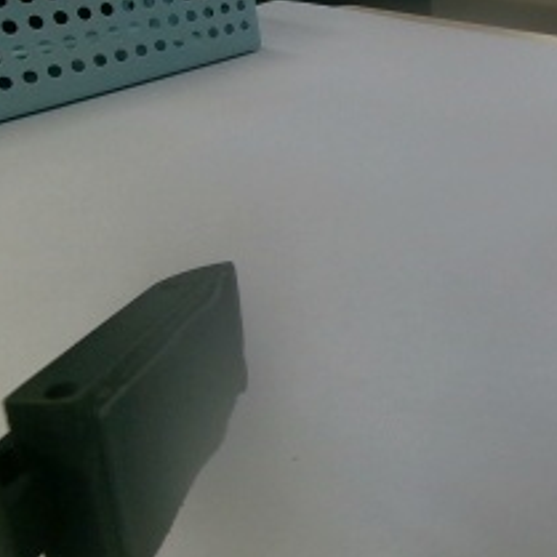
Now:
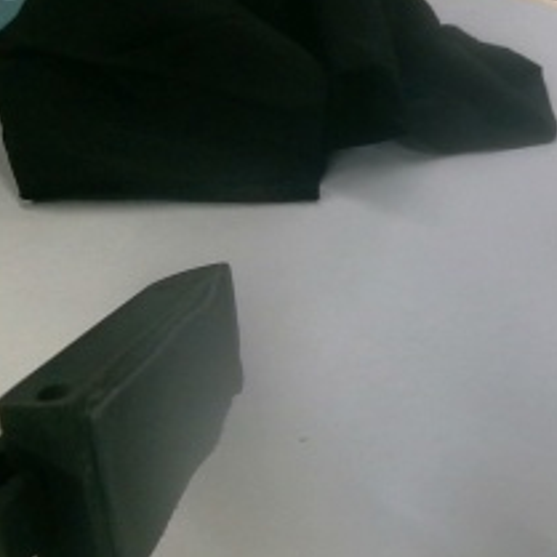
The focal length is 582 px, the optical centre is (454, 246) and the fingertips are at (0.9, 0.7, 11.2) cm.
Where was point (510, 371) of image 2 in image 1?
[503, 380]
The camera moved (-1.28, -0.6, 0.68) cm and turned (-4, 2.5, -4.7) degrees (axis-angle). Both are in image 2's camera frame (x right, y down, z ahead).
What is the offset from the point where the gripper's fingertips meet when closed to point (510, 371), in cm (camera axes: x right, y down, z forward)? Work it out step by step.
Match in image 1: (503, 380)
Lens distortion: small
Without the rotation = (503, 380) rotated by (4, -2.5, 4.7) degrees = (468, 340)
Parallax in x = 468 - 510 = -42 px
Pixels from centre = 468 - 454 = 14 px
Depth = (focal length * move right - pixels from centre * move ahead) / parallax = (582 * (-1.28) - 14 * 0.68) / (-42) = (-744.96 - 9.52) / (-42) = -754.48 / (-42) = 18.0 cm
Right of the camera = (x - centre x) * depth / focal length = (510 - 454) * 18.0 / 582 = 1.7 cm
Down from the camera = (y - centre y) * depth / focal length = (371 - 246) * 18.0 / 582 = 3.9 cm
Offset = (right, down, depth) - fingertips = (1.7, 3.9, 18.0) - (0.9, 0.7, 11.2) = (0.8, 3.2, 6.8) cm
Between the fingers? no
